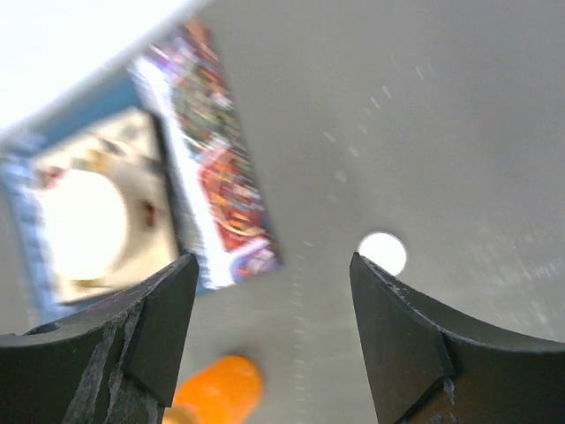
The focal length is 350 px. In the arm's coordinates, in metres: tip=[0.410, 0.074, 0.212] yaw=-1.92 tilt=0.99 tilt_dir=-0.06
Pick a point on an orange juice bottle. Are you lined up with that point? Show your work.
Orange juice bottle: at (222, 395)
Going straight down, the gripper lands at: (356, 247)
Error right in the image ≈ -0.110 m
Error up in the image ≈ -0.135 m
Image right, in the arm's axes = (cos(yaw), sin(yaw)) = (cos(-1.92), sin(-1.92)) = (-0.342, -0.940)
Image up, in the arm's axes = (-sin(yaw), cos(yaw)) = (0.940, -0.342)
Move = error right * image right + error up * image up = -0.110 * (-0.342, -0.940) + (-0.135) * (0.940, -0.342) = (-0.089, 0.150) m
New position = tip + move = (0.410, 0.074) + (-0.089, 0.150) = (0.321, 0.224) m
Length of the move = sqrt((-0.089)^2 + 0.150^2) = 0.174 m
Lined up (within 0.02 m)? 0.174 >= 0.02, so no
